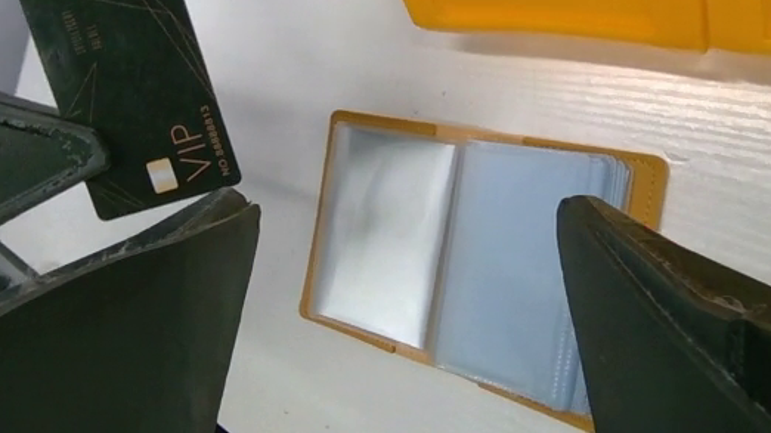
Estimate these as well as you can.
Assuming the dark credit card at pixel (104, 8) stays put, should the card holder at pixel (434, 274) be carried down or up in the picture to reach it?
Up
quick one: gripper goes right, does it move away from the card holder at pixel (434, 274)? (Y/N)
N
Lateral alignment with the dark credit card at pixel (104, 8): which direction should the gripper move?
Left
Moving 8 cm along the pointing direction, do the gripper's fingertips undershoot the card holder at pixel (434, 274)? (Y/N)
N
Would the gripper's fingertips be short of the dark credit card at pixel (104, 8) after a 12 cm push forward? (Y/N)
N
